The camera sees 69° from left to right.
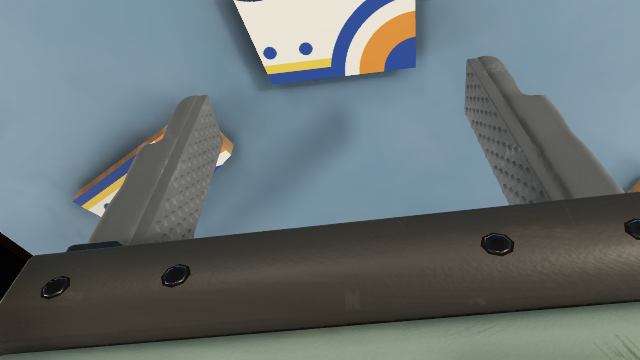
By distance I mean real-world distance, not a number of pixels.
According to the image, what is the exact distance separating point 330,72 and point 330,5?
0.028m

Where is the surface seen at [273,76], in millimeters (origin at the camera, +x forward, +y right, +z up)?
(199, -20, 44)

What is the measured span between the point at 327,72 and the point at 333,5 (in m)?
0.028

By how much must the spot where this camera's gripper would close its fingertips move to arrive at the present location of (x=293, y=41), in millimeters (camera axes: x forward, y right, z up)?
(28, -17, 30)

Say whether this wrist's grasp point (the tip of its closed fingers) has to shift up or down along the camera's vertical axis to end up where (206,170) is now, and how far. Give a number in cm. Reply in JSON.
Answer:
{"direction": "down", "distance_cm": 2.4}

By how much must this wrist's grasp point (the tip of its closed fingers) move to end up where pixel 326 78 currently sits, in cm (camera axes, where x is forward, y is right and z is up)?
(4.8, -0.3, 1.9)

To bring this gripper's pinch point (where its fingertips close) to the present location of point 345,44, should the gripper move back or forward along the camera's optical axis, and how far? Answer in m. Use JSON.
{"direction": "forward", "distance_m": 0.029}

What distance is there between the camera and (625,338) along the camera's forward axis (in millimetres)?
55

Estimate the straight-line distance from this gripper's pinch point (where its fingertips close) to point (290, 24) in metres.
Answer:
0.046

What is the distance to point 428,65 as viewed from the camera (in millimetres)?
205

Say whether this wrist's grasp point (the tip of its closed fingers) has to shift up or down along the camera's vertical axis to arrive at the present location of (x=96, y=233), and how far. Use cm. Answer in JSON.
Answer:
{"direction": "down", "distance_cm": 3.9}

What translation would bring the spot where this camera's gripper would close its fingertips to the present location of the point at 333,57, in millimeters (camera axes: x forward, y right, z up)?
(32, 0, 24)

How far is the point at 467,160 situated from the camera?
0.774ft

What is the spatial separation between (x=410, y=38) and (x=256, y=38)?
6.2 cm

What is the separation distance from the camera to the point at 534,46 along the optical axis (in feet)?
0.655

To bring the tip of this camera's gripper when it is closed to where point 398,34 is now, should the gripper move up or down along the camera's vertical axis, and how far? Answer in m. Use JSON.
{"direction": "up", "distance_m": 0.032}

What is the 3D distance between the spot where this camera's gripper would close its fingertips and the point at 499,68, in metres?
0.053

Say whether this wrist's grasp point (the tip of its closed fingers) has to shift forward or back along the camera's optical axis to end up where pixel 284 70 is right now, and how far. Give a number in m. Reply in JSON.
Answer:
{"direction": "forward", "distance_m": 0.036}

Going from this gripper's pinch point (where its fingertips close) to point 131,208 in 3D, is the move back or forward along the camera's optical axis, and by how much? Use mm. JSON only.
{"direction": "back", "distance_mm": 49}

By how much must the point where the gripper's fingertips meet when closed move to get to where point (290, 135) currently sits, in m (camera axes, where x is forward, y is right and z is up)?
(0.066, -0.020, -0.005)
